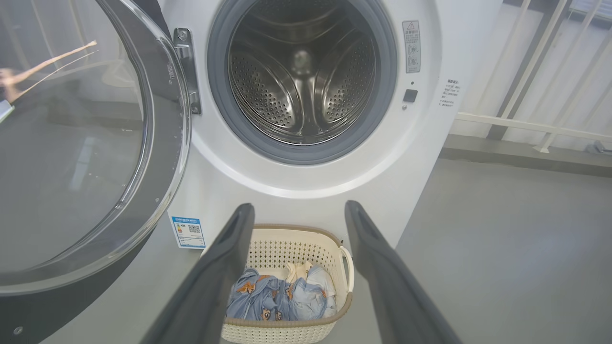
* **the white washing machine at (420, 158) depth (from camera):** 0.467 m
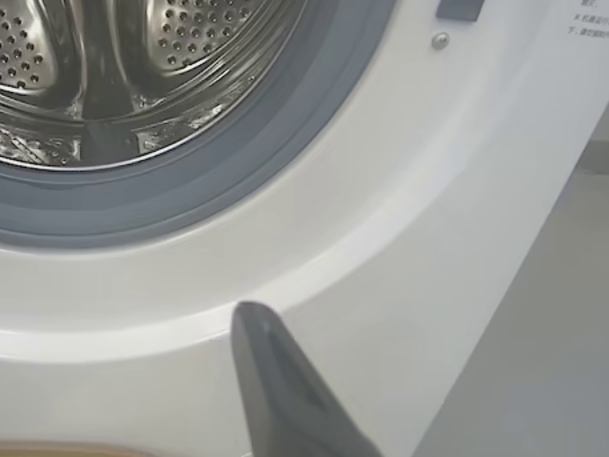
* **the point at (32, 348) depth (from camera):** 0.387 m
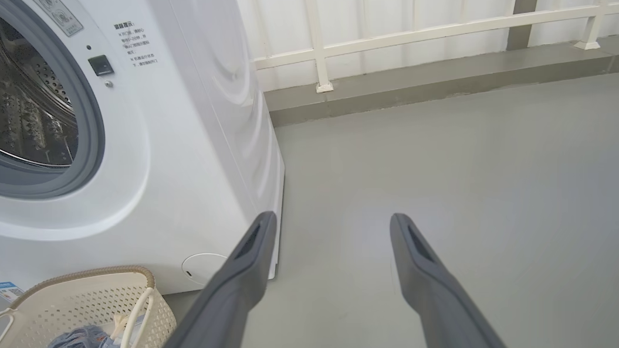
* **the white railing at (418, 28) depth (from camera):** 1.028 m
